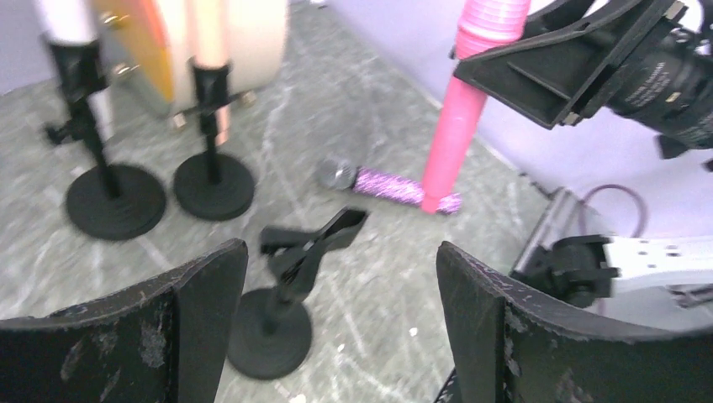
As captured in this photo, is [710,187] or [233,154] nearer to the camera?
[233,154]

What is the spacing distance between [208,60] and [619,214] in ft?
2.58

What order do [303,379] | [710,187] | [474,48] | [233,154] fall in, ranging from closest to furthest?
[474,48] → [303,379] → [233,154] → [710,187]

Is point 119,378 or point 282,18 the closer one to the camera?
point 119,378

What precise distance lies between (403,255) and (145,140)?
1.370ft

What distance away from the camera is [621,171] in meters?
0.68

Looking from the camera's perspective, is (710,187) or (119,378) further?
(710,187)

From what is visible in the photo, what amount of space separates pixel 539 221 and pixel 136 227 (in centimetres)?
67.1

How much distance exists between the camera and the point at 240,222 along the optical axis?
50.6 centimetres

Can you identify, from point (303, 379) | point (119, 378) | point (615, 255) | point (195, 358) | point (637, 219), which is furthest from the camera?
point (637, 219)

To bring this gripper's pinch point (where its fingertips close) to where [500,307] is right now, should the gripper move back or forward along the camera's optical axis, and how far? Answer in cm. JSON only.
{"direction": "back", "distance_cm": 6.6}

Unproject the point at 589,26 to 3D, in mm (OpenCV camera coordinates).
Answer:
(143, -108, 219)

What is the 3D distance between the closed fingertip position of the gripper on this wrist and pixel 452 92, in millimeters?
193

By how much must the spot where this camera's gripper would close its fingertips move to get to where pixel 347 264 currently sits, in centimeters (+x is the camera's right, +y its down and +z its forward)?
(-0.5, 6.9, 37.4)

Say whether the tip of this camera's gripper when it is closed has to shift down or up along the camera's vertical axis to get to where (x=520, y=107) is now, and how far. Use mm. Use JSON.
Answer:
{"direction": "up", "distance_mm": 87}

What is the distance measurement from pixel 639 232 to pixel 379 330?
1.953 ft

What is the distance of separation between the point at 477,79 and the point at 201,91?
0.930 ft

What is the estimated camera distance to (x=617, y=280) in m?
0.45

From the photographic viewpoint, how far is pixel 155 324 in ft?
0.27

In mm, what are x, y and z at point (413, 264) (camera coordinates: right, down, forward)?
(88, 93, 556)

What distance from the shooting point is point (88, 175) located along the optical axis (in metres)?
0.45

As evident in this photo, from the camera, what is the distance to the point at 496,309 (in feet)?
0.28

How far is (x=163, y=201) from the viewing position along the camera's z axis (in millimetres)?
475

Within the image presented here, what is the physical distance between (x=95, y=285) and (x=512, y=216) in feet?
2.14

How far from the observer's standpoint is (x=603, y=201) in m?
0.73

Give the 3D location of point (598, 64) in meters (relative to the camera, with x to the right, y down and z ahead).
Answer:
(0.158, -0.091, 0.234)

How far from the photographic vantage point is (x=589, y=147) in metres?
0.69
